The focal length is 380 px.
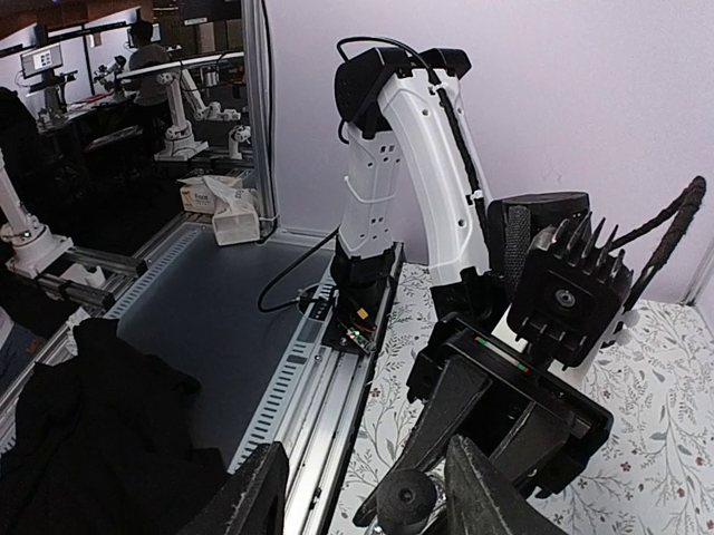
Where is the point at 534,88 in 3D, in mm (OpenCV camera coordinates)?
(304, -304, 557)

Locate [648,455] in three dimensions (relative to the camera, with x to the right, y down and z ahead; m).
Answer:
(0.413, 0.271, 0.383)

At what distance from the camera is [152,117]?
9.268ft

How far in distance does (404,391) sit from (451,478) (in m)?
0.448

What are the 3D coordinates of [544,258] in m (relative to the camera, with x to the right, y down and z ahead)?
(0.057, -0.002, 0.107)

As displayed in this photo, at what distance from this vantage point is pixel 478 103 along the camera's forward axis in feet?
1.971

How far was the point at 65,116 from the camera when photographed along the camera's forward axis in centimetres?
250.2

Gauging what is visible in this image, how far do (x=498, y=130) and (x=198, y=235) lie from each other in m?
0.677

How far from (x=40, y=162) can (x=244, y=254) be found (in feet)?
9.089

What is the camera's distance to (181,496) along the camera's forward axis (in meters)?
0.310

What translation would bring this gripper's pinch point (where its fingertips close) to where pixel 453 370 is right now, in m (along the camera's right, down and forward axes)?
(0.038, -0.008, 0.059)

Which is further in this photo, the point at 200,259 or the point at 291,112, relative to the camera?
the point at 200,259

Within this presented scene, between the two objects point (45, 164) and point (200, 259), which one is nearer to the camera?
point (200, 259)

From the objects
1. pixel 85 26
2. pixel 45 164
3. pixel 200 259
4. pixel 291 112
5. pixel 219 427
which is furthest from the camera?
pixel 85 26

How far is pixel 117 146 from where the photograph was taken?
2689 millimetres

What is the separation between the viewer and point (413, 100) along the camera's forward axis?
0.280 meters

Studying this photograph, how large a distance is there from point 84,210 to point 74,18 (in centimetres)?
231.0

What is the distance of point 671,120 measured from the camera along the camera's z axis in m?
0.502

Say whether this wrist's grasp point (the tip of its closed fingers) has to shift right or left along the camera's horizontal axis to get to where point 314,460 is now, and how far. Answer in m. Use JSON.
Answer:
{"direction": "left", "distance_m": 0.055}

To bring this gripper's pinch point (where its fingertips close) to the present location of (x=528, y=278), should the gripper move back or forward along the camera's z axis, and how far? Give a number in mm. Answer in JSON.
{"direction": "forward", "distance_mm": 25}

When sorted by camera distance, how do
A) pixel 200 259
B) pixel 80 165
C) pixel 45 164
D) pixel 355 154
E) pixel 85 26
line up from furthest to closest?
1. pixel 85 26
2. pixel 80 165
3. pixel 45 164
4. pixel 200 259
5. pixel 355 154

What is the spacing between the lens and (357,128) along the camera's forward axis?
380 millimetres

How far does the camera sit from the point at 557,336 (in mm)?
119

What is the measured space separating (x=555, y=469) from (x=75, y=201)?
359.4 centimetres

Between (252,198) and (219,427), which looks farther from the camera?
(252,198)

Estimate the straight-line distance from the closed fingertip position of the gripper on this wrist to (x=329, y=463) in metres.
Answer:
0.375

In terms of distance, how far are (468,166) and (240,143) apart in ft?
3.387
